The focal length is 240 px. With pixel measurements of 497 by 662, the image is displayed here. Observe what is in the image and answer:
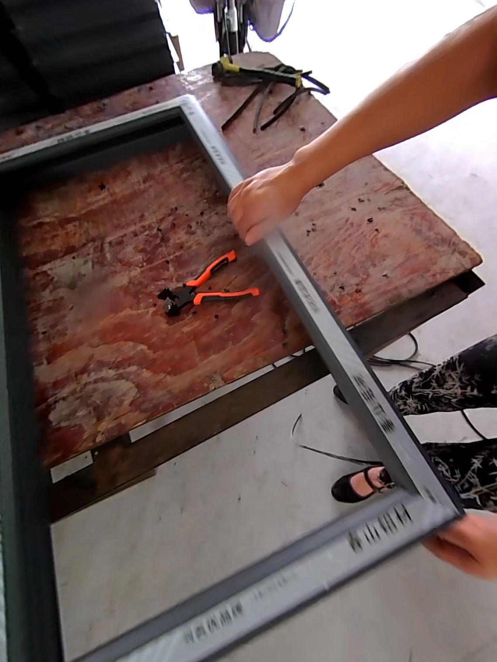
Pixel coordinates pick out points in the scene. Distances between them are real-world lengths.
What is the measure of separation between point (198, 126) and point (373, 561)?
29.42 inches

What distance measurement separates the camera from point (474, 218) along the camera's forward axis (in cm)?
153.4

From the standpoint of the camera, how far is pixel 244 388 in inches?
15.90

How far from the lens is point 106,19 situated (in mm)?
901

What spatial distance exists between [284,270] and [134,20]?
1301mm

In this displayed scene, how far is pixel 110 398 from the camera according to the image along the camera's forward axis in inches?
15.35

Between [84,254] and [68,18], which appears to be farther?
[68,18]

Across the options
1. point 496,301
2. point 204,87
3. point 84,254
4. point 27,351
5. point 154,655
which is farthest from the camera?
point 496,301

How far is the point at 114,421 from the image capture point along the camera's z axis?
0.38 metres

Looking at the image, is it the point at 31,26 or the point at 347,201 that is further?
the point at 31,26

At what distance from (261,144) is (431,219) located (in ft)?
1.39

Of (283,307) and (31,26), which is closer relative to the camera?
(283,307)

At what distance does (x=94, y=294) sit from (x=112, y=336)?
0.10 metres

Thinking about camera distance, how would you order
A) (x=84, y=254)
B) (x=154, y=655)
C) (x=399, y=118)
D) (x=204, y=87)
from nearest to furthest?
(x=154, y=655)
(x=399, y=118)
(x=84, y=254)
(x=204, y=87)

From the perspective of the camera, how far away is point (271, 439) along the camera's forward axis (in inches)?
42.70

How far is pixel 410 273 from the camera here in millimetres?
444

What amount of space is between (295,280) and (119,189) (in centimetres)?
49.2

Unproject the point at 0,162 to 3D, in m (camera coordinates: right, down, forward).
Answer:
(-0.506, -0.344, 0.496)

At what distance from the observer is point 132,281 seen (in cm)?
46.8

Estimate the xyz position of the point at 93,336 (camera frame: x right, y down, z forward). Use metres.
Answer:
(-0.275, 0.010, 0.432)

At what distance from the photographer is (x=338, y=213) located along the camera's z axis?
0.51m

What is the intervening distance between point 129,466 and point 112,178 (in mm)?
618

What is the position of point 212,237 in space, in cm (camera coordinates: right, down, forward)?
(-7.5, -19.2, 50.0)
